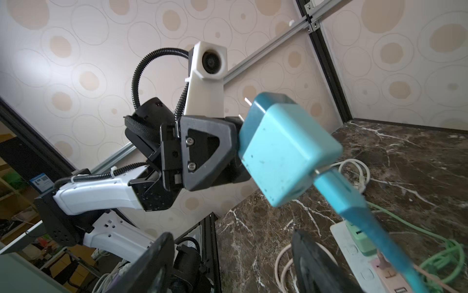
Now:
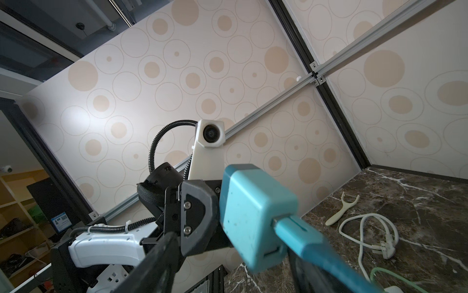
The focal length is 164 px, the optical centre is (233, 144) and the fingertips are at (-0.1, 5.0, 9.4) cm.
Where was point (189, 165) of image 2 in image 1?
[183, 101]
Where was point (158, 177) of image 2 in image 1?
[148, 113]
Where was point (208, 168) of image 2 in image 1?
[207, 106]
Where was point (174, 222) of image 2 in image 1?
[175, 158]
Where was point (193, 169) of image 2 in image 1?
[190, 105]
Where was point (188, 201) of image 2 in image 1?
[190, 136]
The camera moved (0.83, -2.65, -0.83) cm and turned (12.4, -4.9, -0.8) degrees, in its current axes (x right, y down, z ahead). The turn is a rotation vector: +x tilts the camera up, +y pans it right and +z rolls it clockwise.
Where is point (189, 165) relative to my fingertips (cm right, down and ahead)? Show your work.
In image 1: (183, 101)
Lens distortion: small, but non-square pixels can throw off triangulation
Estimated depth: about 20.7 cm
Right of the camera: about -5.6 cm
Down from the camera: about 2.4 cm
From the fingertips = (right, down, depth) - fingertips = (-5.6, 2.4, 20.7) - (-0.1, 5.0, 9.4) = (-5.5, -2.6, 11.3) cm
If I closed now, would that point be between the fingertips? no
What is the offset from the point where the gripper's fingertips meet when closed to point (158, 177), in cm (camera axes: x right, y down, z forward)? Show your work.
In image 1: (148, 113)
Lens distortion: small, but non-square pixels can throw off triangulation
Estimated depth: about 24.4 cm
Right of the camera: about -11.2 cm
Down from the camera: about 4.6 cm
From the fingertips = (right, down, depth) - fingertips = (-11.2, 4.6, 24.4) - (-0.1, 5.0, 9.4) = (-11.1, -0.4, 15.0) cm
If I closed now, would that point be between the fingertips? no
